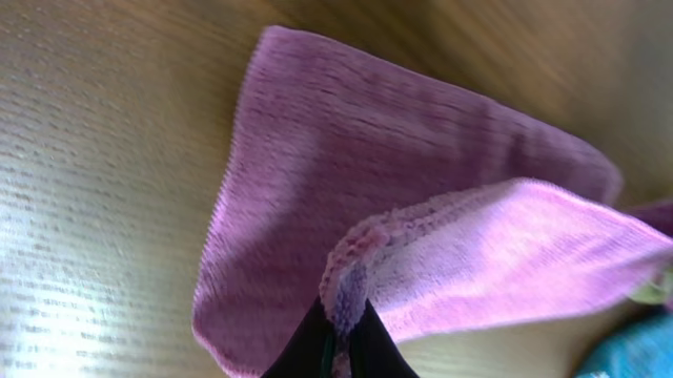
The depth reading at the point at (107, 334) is 14.9 centimetres.
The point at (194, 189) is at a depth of 14.9 centimetres.
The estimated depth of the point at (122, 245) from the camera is 14.2 centimetres.
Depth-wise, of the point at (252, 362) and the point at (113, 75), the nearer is the point at (113, 75).
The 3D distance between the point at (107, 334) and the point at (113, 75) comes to 11.0 centimetres.
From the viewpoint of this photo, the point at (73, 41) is 11.9 centimetres away.
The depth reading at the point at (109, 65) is 12.5 centimetres.
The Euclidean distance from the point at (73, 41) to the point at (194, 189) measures 6.7 centimetres.
